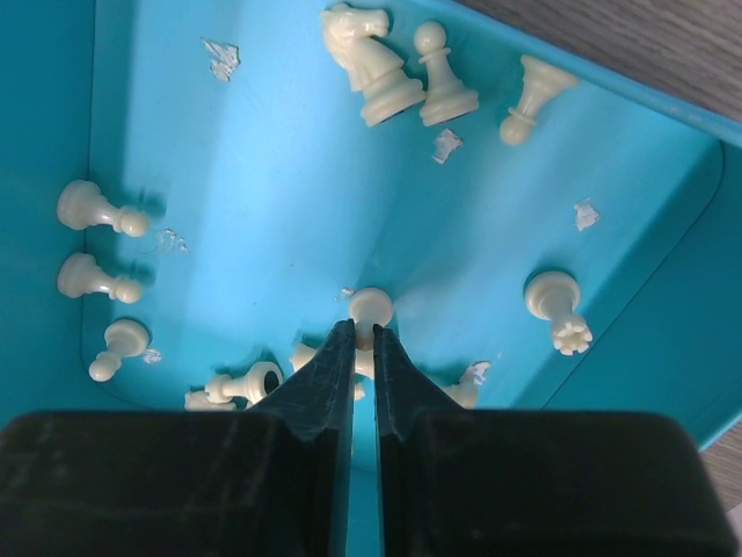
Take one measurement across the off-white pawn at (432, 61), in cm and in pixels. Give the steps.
True span ≈ 2.4 cm
Edge pixels: (419, 28), (454, 117)
Span in the image = √((454 − 419)² + (117 − 28)²) = 96 px
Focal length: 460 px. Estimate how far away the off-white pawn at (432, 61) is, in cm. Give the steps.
Depth = focal length × true span / span in the image = 460 × 2.4 / 96 = 11.5 cm
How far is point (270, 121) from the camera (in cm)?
13.3
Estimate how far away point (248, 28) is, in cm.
12.0
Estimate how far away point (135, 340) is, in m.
0.171
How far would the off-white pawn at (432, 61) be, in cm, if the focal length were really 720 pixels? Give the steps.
Depth = focal length × true span / span in the image = 720 × 2.4 / 96 = 18.0 cm
